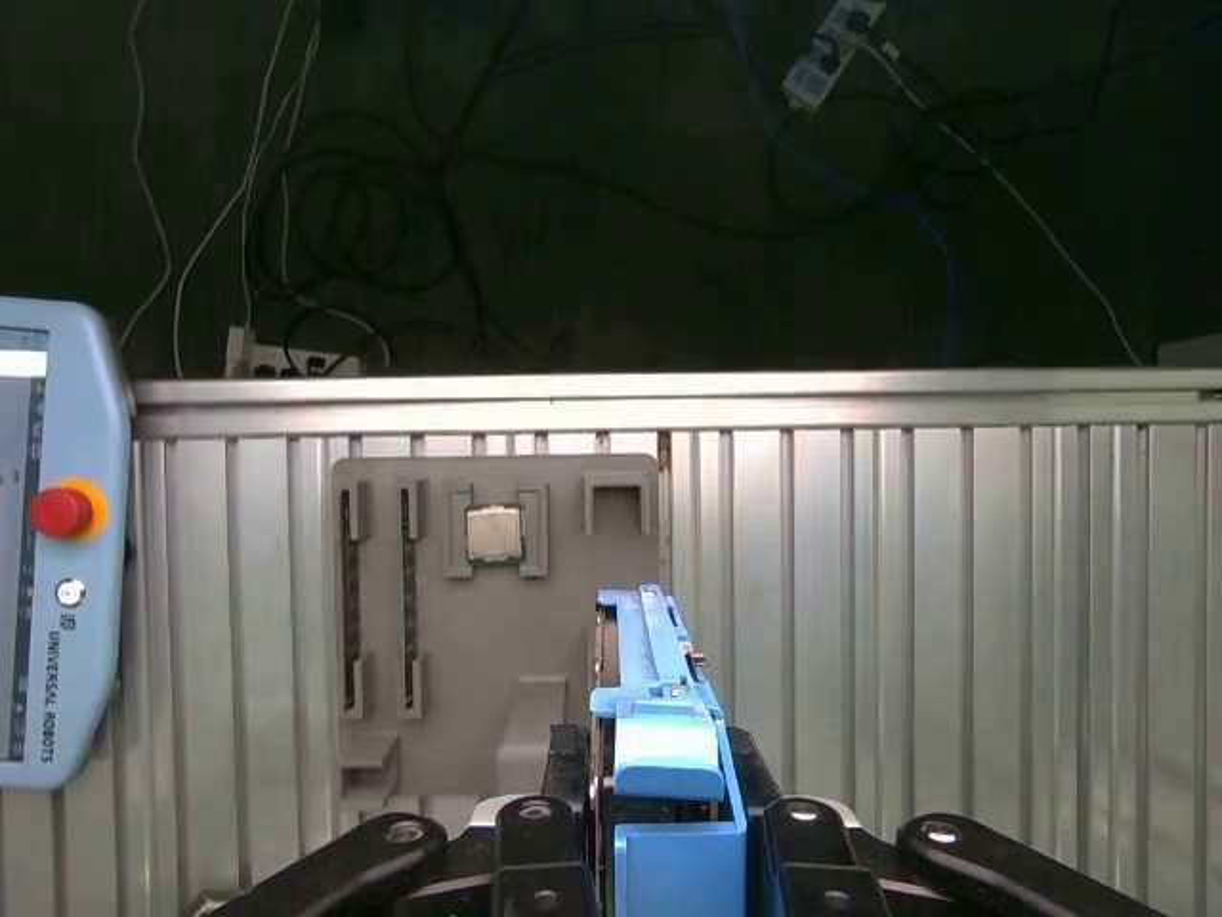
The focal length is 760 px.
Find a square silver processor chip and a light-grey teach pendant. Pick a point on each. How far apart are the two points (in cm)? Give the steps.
Square silver processor chip: pixel (493, 533), depth ≈ 46.9 cm
Light-grey teach pendant: pixel (48, 633), depth ≈ 44.9 cm
Difference across the image ≈ 27.2 cm
Depth difference = 46.9 - 44.9 = 2.0 cm
Distance = √(difference across the image² + depth difference²) = √(27.2² + 2.0²) = 27.3 cm
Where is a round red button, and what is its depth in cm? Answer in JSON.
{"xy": [62, 509], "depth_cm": 42.9}
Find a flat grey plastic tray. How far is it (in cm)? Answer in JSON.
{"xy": [442, 652], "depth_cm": 48.0}
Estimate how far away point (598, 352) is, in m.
1.327
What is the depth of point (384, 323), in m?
1.320
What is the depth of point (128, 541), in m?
0.469
